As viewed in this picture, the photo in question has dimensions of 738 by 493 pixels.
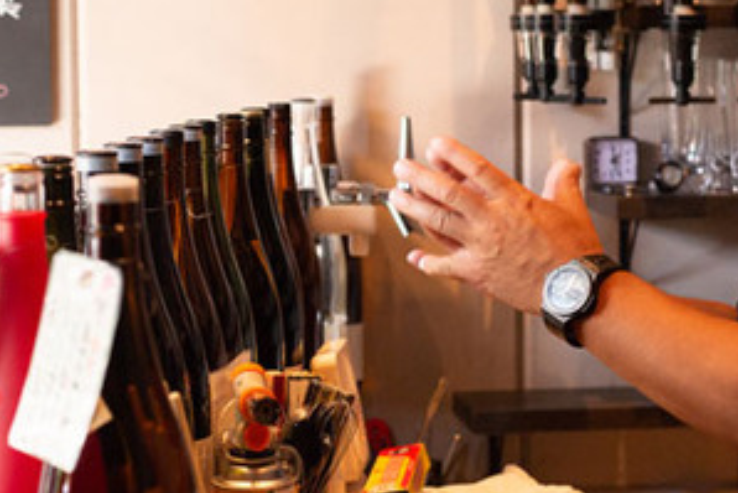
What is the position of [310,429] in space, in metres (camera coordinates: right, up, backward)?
(-0.05, -0.17, -1.51)

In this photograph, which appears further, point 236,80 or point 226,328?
point 236,80

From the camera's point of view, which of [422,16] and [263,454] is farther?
[422,16]

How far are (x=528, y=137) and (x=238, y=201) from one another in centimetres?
116

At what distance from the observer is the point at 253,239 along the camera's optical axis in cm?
214

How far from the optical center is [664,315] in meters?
1.60

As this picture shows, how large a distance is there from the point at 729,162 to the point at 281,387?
1.71 m

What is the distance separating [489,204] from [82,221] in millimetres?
435

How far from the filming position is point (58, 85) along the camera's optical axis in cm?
319

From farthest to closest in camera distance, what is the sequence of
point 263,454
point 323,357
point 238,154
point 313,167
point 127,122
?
1. point 127,122
2. point 313,167
3. point 238,154
4. point 323,357
5. point 263,454

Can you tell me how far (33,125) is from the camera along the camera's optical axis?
319cm

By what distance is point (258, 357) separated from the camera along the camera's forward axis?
209cm

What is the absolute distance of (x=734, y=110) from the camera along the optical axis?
308 cm

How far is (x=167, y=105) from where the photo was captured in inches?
125

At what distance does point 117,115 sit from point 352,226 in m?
0.75

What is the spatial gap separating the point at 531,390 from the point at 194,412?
5.65 feet

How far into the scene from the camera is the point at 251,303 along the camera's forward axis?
2.10 meters

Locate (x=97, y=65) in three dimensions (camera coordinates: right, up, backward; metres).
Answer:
(-0.53, 0.35, -3.17)

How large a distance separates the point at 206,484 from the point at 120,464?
0.30 m

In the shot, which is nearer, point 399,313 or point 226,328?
point 226,328

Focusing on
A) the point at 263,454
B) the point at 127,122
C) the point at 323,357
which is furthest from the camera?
the point at 127,122

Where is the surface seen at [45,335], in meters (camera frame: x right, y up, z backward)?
(-0.19, -0.05, -0.95)

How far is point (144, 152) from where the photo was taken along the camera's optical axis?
1452 mm
